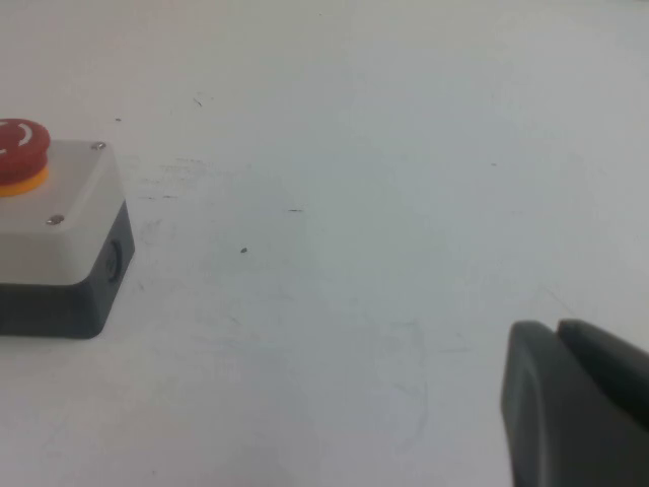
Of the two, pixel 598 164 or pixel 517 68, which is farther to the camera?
pixel 517 68

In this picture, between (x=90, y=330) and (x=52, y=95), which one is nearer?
(x=90, y=330)

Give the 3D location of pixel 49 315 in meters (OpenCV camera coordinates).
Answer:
(-0.119, 0.029, 0.276)

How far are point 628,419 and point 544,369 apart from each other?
2.0 centimetres

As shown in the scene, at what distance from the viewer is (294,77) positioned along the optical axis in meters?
0.495

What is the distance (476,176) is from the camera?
0.392m

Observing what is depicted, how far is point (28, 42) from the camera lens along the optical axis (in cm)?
53.5

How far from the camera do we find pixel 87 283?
0.270 m

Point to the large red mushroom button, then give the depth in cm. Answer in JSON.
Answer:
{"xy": [20, 147], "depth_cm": 25.7}

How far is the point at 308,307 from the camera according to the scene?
0.302 meters

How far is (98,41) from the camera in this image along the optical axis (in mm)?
539

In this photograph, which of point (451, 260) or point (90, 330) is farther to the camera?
point (451, 260)

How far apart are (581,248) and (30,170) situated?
27.9cm

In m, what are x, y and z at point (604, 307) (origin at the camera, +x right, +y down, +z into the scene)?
(0.142, 0.028, 0.304)

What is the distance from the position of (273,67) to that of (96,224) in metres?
0.280

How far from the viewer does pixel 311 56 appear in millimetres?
526

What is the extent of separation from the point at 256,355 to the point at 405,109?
0.837 ft

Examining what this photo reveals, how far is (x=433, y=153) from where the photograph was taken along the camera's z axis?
412 mm
